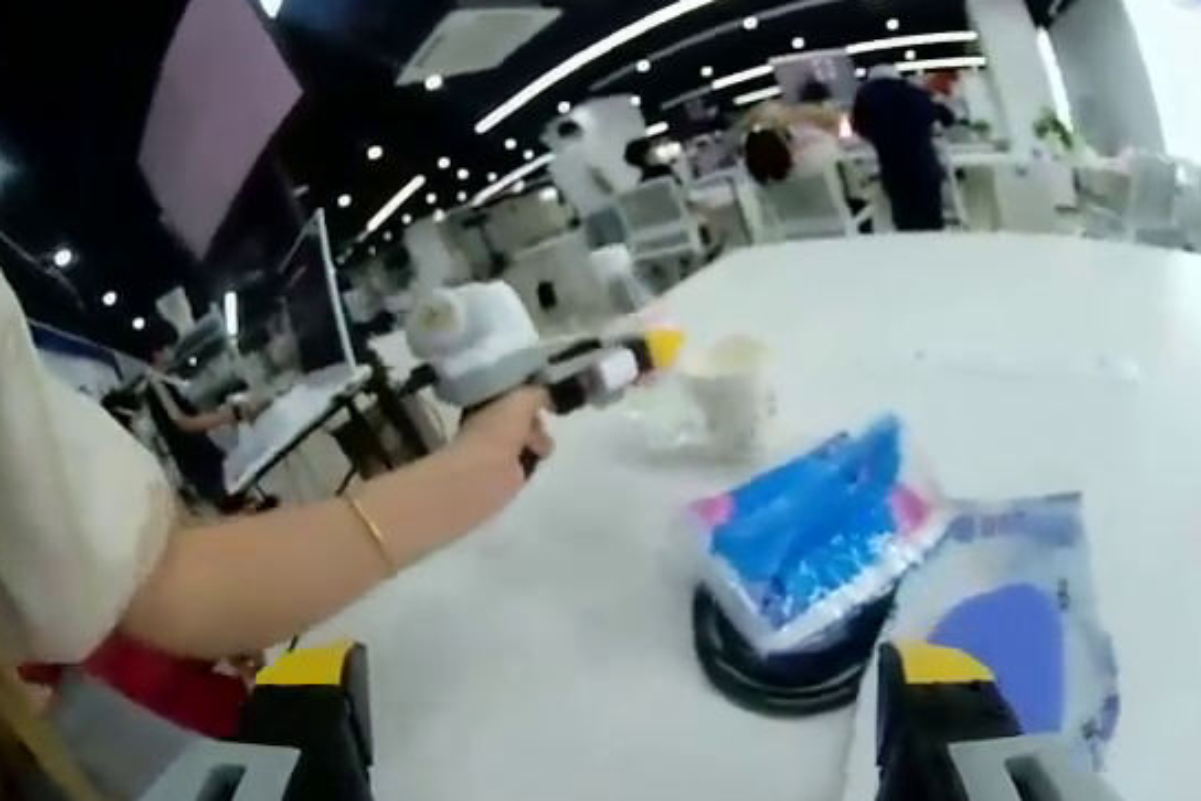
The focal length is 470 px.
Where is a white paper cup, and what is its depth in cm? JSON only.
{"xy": [729, 387], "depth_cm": 31.2}
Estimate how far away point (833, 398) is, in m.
0.378
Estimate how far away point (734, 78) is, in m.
3.962
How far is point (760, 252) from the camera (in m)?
0.955
